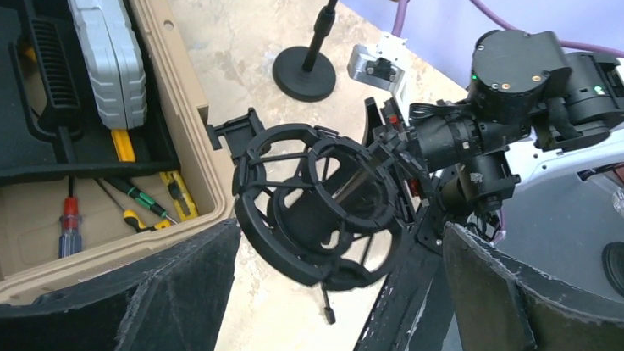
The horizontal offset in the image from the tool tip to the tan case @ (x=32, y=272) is 0.228 metres left.
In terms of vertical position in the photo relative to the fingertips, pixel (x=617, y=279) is further down.
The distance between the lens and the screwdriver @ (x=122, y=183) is 0.442 metres.
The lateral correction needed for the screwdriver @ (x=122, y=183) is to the left.
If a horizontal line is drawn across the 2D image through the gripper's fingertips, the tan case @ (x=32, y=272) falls below it.
